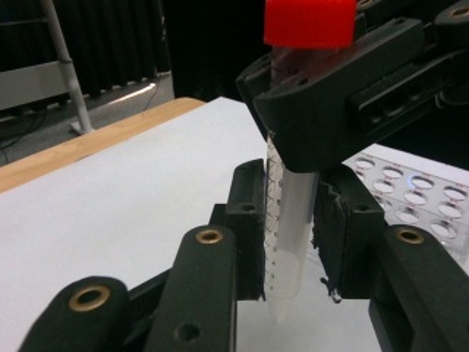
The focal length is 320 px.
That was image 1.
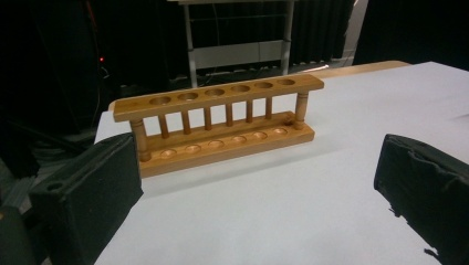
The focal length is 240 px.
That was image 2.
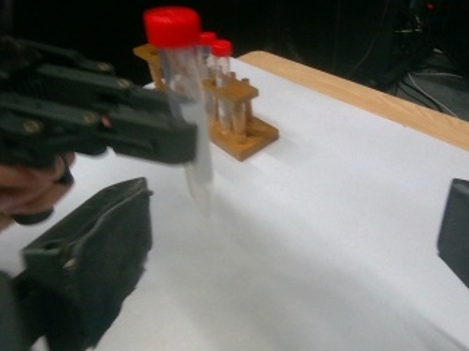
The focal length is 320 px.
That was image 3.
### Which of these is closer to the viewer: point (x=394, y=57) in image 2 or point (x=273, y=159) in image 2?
Going with point (x=273, y=159) in image 2.

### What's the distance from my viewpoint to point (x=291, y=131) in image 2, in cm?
Somewhere near 33.1 cm.

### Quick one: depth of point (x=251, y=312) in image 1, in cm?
Somewhere near 23.3 cm.

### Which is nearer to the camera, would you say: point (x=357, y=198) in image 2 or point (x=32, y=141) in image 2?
It looks like point (x=357, y=198) in image 2 is nearer.

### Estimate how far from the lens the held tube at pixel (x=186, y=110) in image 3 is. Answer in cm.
Somewhere near 15.3 cm.

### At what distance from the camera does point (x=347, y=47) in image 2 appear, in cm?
Depth: 265.6 cm.

